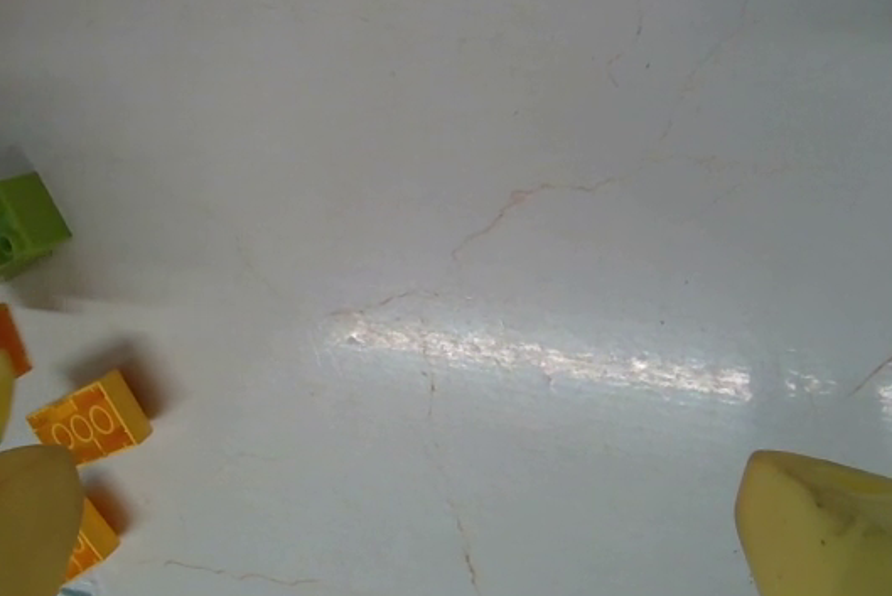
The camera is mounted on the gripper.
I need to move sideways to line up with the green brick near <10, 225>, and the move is 15.9 centimetres left.
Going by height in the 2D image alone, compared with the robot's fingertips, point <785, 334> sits higher.
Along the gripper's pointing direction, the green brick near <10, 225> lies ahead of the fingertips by 16.9 centimetres.
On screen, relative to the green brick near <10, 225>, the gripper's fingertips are lower.
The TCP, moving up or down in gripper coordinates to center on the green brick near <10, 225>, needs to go 4.0 centimetres down.
